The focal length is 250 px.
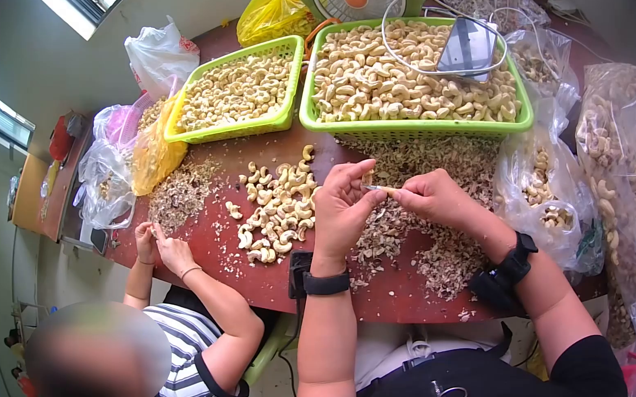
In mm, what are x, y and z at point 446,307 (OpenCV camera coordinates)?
(179, 152, 293)

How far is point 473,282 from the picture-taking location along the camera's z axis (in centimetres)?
27.4

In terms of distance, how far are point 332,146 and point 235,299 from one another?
30.8 cm

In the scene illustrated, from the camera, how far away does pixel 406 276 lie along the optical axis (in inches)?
12.87

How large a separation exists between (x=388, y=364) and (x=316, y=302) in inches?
7.76

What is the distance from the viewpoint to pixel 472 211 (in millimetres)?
250

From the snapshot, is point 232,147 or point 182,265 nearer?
point 182,265

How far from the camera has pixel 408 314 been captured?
1.008 ft

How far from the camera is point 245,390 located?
34.8 centimetres

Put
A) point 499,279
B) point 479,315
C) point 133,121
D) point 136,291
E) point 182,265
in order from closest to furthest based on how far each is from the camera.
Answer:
point 499,279
point 479,315
point 182,265
point 136,291
point 133,121

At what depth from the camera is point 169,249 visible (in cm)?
37.9

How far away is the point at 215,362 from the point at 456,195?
1.349ft

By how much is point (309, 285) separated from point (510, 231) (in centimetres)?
25.7

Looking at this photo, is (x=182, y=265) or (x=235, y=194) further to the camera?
(x=235, y=194)

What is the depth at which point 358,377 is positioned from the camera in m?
0.35

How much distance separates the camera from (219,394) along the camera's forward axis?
0.929 ft

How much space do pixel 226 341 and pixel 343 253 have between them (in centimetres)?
24.5

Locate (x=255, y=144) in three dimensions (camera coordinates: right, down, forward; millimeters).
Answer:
(-126, -110, 490)

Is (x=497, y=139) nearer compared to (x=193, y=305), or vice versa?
(x=497, y=139)

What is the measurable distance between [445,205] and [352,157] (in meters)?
0.20

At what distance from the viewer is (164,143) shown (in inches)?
19.87

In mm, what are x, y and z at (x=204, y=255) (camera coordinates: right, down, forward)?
(-221, 110, 445)

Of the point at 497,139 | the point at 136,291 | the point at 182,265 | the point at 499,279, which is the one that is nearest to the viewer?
the point at 499,279
